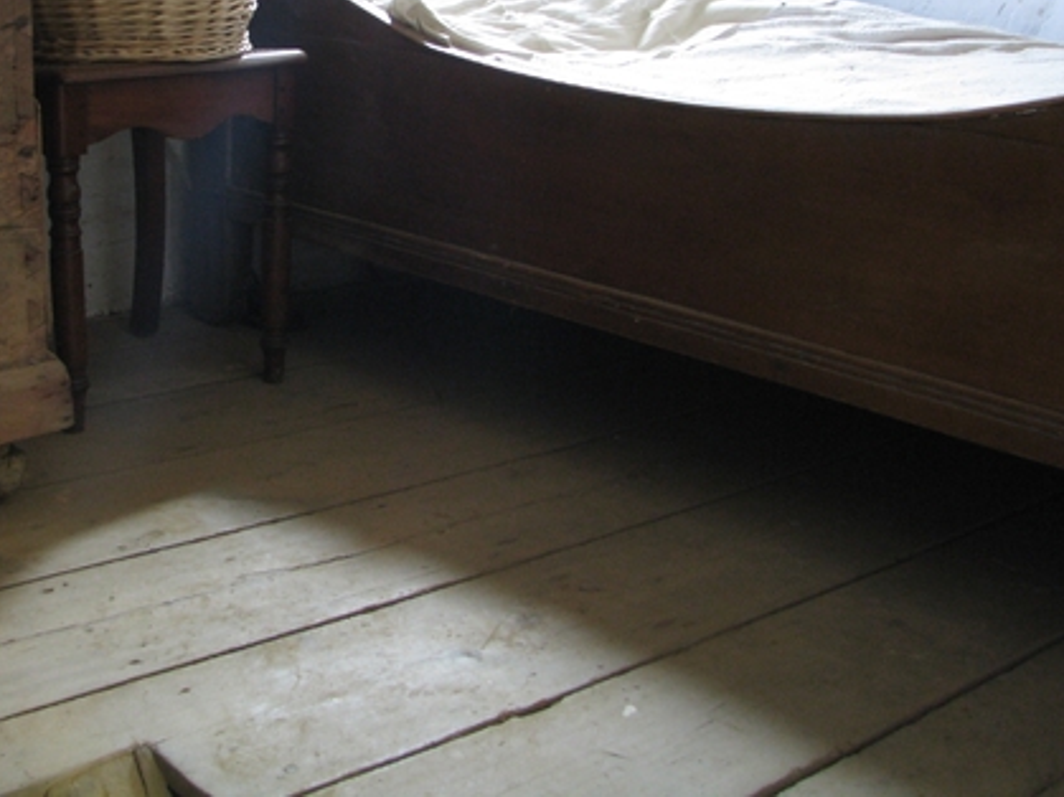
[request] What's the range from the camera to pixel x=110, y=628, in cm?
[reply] 252.2 centimeters.
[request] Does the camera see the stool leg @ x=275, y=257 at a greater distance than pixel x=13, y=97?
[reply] Yes.
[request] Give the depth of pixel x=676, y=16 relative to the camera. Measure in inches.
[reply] 130.1 inches.
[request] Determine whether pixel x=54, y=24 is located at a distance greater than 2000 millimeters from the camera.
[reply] Yes.
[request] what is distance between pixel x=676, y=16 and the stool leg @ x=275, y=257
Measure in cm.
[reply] 71.7 centimeters.
